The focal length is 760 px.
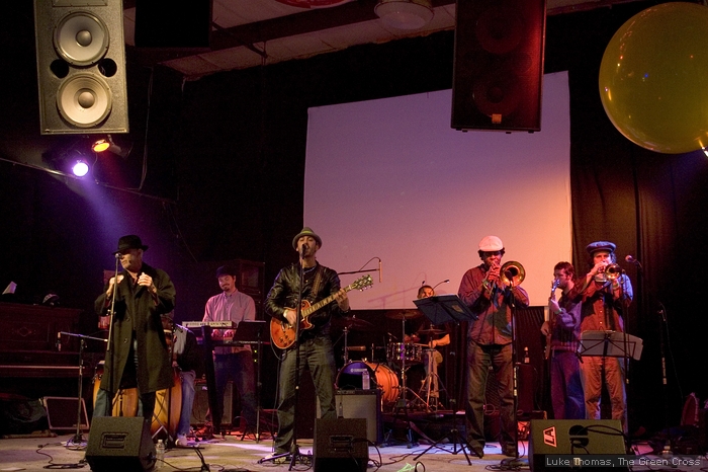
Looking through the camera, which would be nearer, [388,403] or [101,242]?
[388,403]

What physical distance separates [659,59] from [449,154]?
6.44m

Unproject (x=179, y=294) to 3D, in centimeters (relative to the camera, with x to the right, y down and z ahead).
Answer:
(-291, 97, 1259)

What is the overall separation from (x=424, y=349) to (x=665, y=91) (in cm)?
609

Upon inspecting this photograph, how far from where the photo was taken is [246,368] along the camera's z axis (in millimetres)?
10172

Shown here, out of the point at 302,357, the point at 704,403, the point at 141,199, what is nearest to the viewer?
the point at 302,357

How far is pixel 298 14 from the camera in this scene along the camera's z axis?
1135 centimetres

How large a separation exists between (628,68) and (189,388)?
558 cm

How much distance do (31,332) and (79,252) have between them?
1868 mm

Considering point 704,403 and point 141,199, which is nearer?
point 704,403

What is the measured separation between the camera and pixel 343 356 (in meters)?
10.8

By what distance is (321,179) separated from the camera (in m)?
12.0

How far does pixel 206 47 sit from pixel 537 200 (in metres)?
5.26

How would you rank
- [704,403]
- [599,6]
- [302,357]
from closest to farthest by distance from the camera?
[302,357]
[704,403]
[599,6]

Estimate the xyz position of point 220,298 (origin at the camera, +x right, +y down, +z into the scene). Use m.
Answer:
(-1.92, 0.90, 10.89)

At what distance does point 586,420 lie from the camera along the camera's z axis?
5.07 metres

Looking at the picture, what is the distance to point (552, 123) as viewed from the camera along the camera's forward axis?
10.1 meters

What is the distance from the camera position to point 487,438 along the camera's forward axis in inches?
370

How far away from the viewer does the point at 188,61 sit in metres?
12.9

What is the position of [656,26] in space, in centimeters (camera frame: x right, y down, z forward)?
(181, -125, 452)

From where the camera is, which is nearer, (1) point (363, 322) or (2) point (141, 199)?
(1) point (363, 322)

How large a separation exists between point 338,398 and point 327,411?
168 centimetres

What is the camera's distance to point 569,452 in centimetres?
498
